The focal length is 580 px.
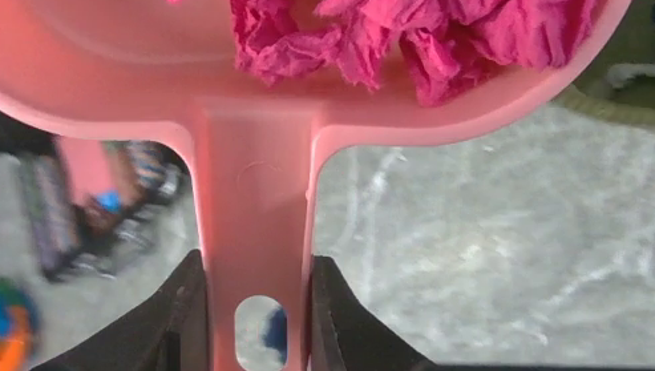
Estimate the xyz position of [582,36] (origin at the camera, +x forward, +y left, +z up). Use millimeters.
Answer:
(111, -48, 28)

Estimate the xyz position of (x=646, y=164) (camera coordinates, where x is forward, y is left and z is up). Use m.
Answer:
(0.417, -0.222, 0.015)

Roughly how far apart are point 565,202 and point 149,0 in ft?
1.26

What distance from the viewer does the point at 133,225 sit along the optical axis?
67.0 centimetres

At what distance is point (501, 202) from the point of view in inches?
18.48

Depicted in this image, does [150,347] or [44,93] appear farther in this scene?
[44,93]

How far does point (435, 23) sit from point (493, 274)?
1.266ft

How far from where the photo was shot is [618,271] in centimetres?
42.3

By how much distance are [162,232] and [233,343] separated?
583 mm

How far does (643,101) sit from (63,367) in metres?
0.41

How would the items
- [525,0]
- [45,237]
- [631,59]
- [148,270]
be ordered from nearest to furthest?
[525,0], [631,59], [148,270], [45,237]

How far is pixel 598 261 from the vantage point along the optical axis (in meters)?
0.43

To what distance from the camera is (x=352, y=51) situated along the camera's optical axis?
0.389 feet

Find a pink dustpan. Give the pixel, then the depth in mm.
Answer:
(113,20), 135 mm

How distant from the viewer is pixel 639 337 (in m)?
0.41

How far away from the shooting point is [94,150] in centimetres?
71.9

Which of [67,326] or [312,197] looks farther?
[67,326]

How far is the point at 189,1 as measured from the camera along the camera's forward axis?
0.446 ft
